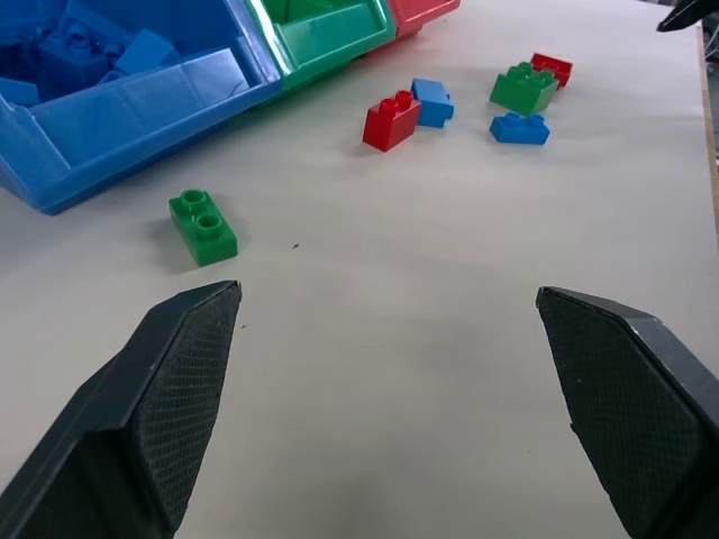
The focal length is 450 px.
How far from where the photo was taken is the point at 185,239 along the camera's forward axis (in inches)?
6.85

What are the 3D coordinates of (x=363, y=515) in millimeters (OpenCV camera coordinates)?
(1, 60, 107)

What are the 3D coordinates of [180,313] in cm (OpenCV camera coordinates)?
(-3.0, 0.7, 7.4)

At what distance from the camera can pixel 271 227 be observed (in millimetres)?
193

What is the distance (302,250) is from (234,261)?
0.092 ft

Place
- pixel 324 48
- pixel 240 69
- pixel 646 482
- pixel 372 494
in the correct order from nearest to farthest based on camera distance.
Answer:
1. pixel 646 482
2. pixel 372 494
3. pixel 240 69
4. pixel 324 48

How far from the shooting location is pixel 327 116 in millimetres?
273

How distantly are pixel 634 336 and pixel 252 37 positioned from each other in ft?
0.697

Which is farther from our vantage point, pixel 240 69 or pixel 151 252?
pixel 240 69

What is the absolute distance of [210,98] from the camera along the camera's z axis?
0.194 m

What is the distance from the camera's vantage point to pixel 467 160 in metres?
0.260

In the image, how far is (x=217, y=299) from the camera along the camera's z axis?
8.6 centimetres

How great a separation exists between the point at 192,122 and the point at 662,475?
0.191 m

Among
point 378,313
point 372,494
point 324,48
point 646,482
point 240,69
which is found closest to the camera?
point 646,482

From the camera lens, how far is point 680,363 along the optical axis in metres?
0.065

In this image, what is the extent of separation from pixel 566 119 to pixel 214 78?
251mm

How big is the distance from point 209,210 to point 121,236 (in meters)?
0.036

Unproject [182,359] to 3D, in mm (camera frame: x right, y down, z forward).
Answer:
(-28, 14, 70)

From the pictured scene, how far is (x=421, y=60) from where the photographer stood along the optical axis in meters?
0.361

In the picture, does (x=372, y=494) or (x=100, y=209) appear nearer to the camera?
(x=372, y=494)

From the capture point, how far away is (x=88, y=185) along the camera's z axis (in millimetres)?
167

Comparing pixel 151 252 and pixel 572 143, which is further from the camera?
pixel 572 143

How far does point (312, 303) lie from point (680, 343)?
0.117 meters
